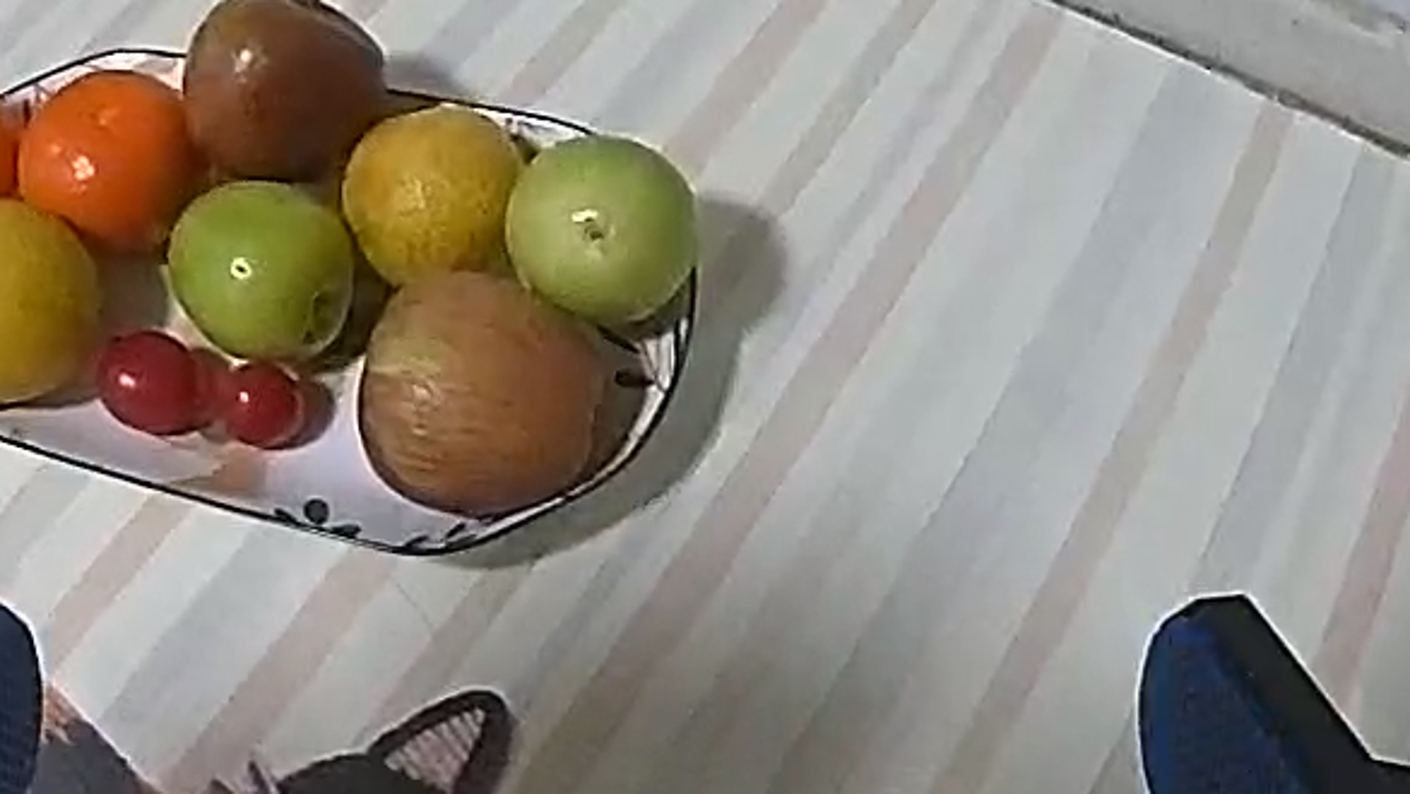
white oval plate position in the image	x=309, y=499
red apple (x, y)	x=482, y=390
